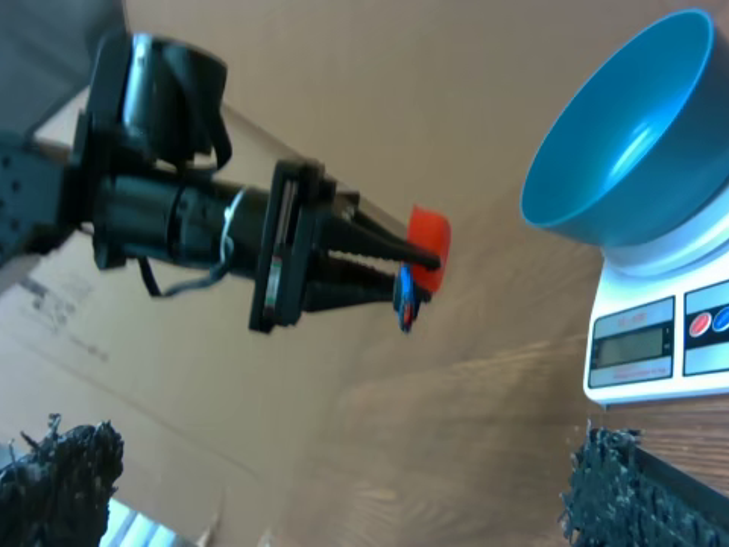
remaining stroke from fingertips to the white scale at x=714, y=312 (centimeters): 17.5
forward reach from the jaw tips to the bright blue bowl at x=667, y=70 (centimeters): 31.9
fingertip-to-white scale lateral offset (centimeters): right: 20.8
the bright blue bowl L/R of the gripper: right
